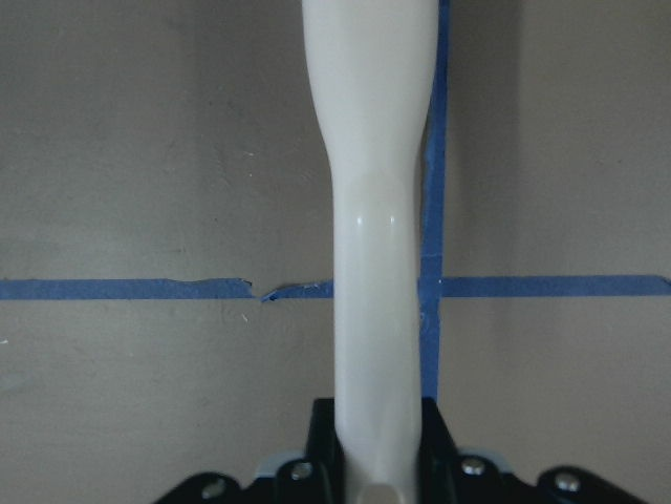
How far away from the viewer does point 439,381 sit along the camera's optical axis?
0.235 m

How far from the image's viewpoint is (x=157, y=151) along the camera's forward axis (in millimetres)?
213

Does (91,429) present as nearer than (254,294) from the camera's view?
No

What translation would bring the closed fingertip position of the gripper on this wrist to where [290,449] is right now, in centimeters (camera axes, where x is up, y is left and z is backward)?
(-4.2, 3.7, -8.7)

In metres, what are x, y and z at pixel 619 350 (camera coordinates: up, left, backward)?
(-0.048, -0.131, -0.228)

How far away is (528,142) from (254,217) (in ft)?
0.406

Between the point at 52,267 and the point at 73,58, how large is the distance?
9.5 centimetres

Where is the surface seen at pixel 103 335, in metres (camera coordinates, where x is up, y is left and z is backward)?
(-0.042, 0.116, -0.235)

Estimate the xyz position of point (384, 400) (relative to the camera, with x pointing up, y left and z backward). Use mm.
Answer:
(-39, -11, -125)

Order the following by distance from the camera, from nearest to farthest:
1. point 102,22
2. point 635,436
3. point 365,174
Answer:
point 365,174, point 102,22, point 635,436

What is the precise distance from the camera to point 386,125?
0.133 meters

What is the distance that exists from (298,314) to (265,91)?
0.101 metres

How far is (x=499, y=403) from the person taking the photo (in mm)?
237

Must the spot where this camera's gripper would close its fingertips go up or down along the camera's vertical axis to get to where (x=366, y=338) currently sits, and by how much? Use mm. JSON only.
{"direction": "up", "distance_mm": 36}

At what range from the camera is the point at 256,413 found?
0.242 meters

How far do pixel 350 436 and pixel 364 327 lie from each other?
0.028 metres

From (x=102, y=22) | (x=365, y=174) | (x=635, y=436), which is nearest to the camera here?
(x=365, y=174)

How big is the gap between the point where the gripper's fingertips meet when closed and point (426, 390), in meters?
0.083

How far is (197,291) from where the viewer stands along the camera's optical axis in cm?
22.8

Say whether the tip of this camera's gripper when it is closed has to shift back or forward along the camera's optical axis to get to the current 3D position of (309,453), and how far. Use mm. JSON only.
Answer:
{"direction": "back", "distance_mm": 36}

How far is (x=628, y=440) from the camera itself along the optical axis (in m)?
0.240

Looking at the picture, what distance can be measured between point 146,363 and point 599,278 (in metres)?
0.218

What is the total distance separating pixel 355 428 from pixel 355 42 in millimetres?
104

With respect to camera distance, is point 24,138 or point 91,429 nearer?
point 24,138

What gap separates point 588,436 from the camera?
0.240 m

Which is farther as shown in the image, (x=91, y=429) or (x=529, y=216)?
(x=91, y=429)

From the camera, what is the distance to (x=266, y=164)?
21.2 centimetres
